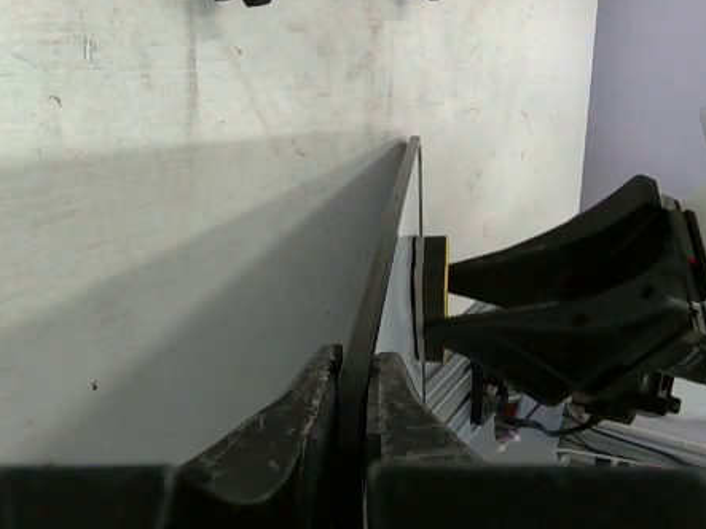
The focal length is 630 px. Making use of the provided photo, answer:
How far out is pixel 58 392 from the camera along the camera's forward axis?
0.21 m

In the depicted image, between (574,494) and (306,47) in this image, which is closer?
(574,494)

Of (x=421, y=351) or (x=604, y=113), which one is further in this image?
(x=604, y=113)

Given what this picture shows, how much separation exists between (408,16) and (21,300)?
0.848ft

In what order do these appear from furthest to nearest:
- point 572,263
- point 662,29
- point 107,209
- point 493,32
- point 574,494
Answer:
point 662,29 → point 493,32 → point 572,263 → point 107,209 → point 574,494

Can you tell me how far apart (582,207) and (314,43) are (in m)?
0.62

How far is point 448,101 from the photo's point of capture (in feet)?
1.36

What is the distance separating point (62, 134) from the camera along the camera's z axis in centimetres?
19.5

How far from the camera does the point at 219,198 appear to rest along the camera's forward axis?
0.833 ft

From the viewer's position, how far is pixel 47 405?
0.664 ft

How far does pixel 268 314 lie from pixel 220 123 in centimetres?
9.0

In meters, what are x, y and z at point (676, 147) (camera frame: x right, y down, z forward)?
(0.389, -0.141, 0.737)

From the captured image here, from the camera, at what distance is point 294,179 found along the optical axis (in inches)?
11.50

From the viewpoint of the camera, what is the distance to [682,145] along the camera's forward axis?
73.2 centimetres

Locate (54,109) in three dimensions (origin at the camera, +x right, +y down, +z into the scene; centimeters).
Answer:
(-8.9, -4.6, 19.2)

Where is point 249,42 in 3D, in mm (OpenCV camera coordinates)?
(-41, -88, 255)

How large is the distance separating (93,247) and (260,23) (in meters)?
0.12

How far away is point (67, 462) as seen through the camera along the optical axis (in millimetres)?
219

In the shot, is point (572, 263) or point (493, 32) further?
point (493, 32)

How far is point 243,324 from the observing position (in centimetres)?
27.7

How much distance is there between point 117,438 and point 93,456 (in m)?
0.01

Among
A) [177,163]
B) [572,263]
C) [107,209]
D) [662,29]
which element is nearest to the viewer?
[107,209]

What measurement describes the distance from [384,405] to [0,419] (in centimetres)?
14.3
